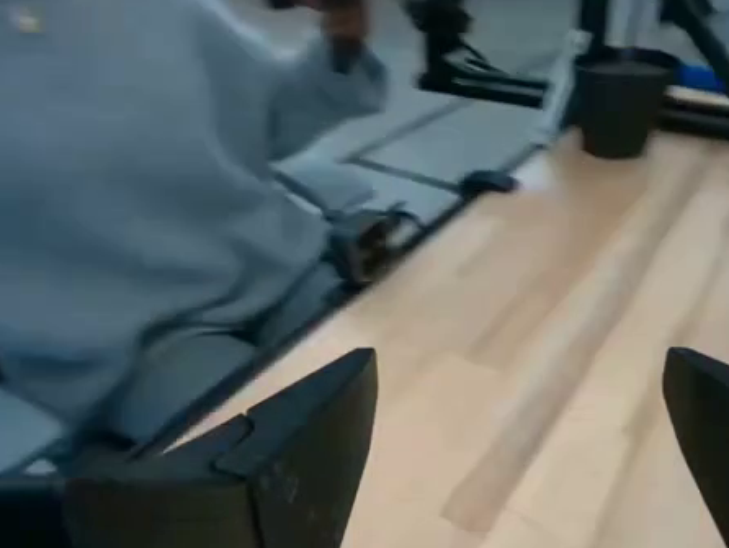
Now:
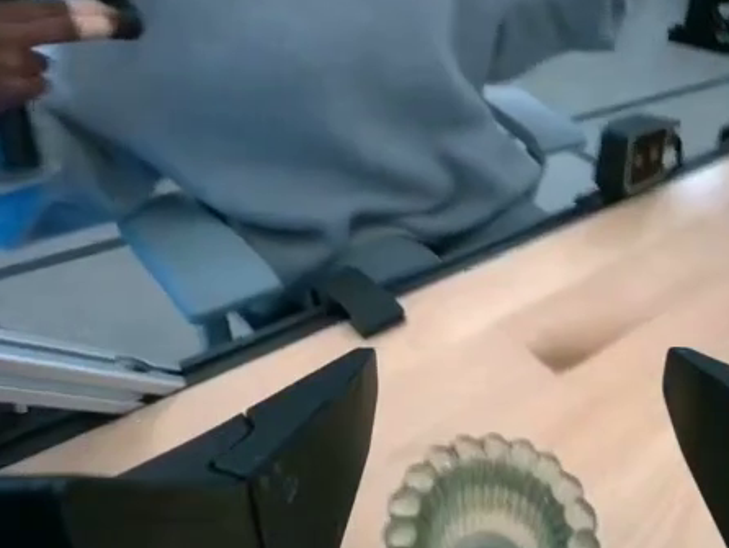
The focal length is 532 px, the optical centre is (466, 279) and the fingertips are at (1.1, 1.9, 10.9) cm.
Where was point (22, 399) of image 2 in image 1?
out of view
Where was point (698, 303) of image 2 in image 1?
[427, 381]
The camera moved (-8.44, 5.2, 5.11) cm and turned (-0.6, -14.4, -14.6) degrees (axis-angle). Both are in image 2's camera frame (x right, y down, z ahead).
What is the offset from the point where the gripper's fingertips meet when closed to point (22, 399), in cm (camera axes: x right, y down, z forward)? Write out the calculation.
Match in image 1: out of view, so can't triangulate
Depth: about 20.1 cm
Right of the camera: about -17.0 cm
Down from the camera: about 4.6 cm
Offset = (right, down, depth) - fingertips = (-17.0, 4.6, 20.1) - (1.1, 1.9, 10.9) = (-18.1, 2.7, 9.2) cm
Would closing now pinch that exact spot? no
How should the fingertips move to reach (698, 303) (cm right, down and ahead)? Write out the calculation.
Match in image 1: (427, 381)
Lens distortion: small
Without the rotation = (427, 381) rotated by (0.6, 14.4, 14.6) degrees = (536, 380)
Shift in x = 536 - 698 = -162 px
Pixels from centre = 536 - 466 = 70 px
Depth = (focal length * move right - pixels from centre * move ahead) / shift = (532 * (-8.44) - 70 * 5.11) / (-162) = (-4490.08 - 357.7) / (-162) = -4847.78 / (-162) = 29.9 cm
Right of the camera = (x - centre x) * depth / focal length = (698 - 466) * 29.9 / 532 = 13.0 cm
Down from the camera = (y - centre y) * depth / focal length = (303 - 279) * 29.9 / 532 = 1.3 cm
Offset = (right, down, depth) - fingertips = (13.0, 1.3, 29.9) - (1.1, 1.9, 10.9) = (11.9, -0.6, 19.0) cm
Would closing now pinch that exact spot? no
